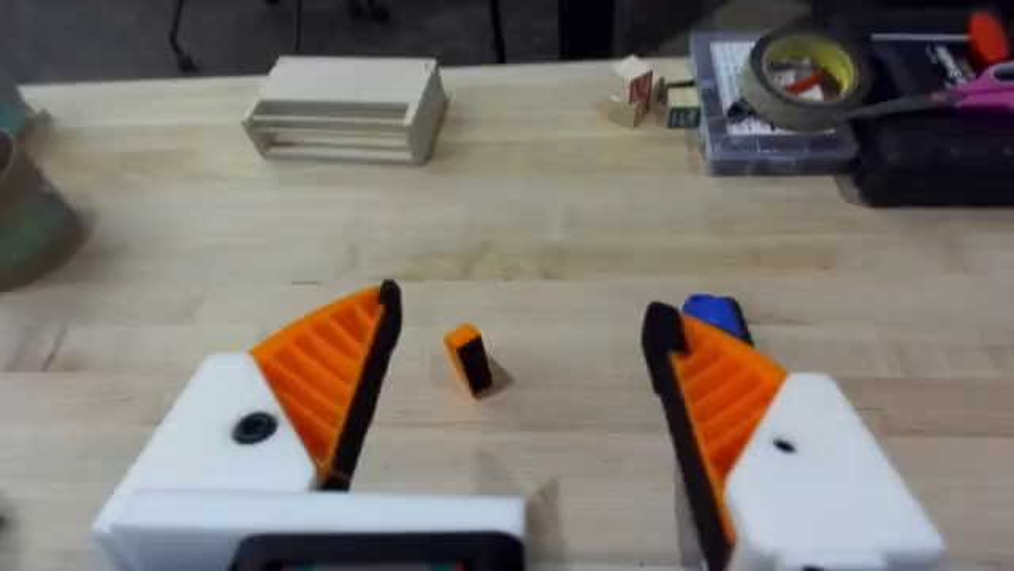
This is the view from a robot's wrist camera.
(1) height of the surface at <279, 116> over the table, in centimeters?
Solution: 3.8 centimeters
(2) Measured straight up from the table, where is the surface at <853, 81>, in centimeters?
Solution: 6.6 centimeters
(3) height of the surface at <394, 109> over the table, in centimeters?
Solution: 4.7 centimeters
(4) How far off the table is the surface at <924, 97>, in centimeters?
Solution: 7.0 centimeters
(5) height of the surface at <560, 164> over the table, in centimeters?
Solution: 0.0 centimeters
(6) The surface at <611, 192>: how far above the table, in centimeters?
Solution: 0.0 centimeters
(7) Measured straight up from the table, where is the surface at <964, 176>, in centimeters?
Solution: 4.0 centimeters
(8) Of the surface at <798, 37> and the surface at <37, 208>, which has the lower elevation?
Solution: The surface at <37, 208>
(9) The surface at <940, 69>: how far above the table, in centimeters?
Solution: 6.1 centimeters
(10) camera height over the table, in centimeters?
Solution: 41.9 centimeters
